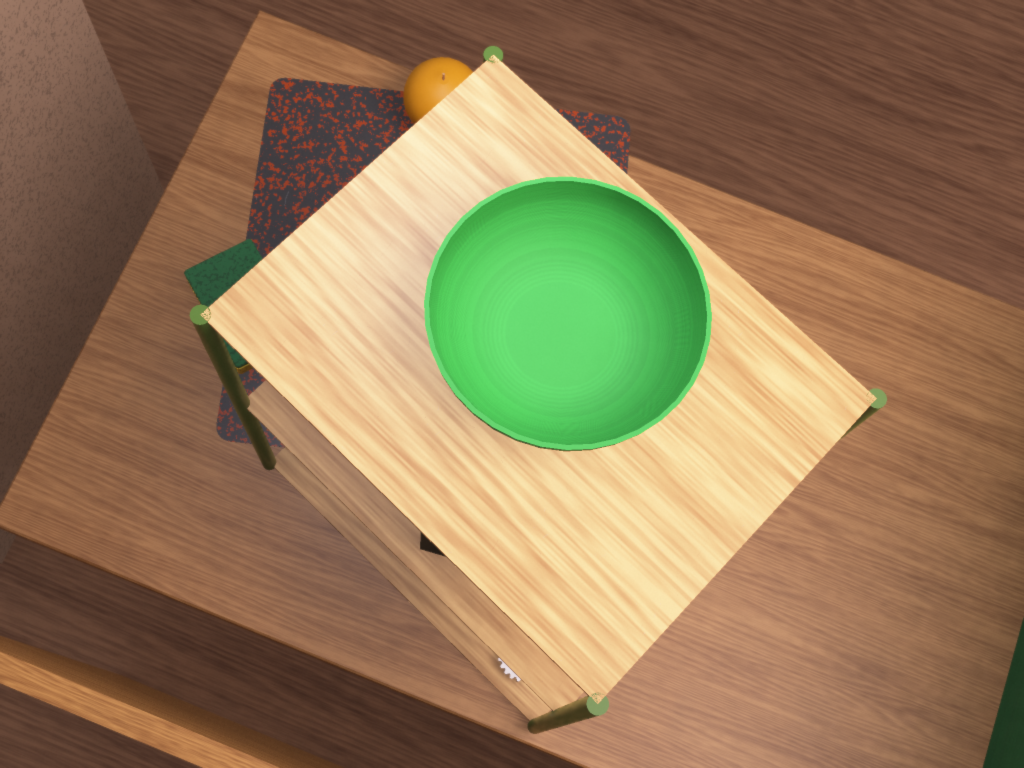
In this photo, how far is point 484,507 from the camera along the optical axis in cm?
80.9

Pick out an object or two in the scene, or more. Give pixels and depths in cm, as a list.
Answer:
- bowl (567, 313): 84.4 cm

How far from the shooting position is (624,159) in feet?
4.418

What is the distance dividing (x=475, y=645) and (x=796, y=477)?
458 millimetres

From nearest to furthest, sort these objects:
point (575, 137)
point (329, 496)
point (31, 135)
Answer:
point (575, 137)
point (329, 496)
point (31, 135)

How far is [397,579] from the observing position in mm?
1206

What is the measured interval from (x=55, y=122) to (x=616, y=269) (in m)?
0.988

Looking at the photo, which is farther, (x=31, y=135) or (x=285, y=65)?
(x=31, y=135)

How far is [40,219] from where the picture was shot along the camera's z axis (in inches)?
64.86

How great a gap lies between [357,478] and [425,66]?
46.8 centimetres

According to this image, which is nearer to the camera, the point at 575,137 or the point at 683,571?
the point at 683,571

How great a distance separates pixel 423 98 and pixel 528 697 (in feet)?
1.884

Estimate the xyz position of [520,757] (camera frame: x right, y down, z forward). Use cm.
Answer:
(1.3, 55.3, 195.4)

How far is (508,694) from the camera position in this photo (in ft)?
3.885

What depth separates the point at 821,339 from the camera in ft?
4.290

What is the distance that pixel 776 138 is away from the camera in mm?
2273

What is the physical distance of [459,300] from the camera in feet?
2.710

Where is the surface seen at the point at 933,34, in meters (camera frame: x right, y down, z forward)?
(0.751, -0.623, 2.354)
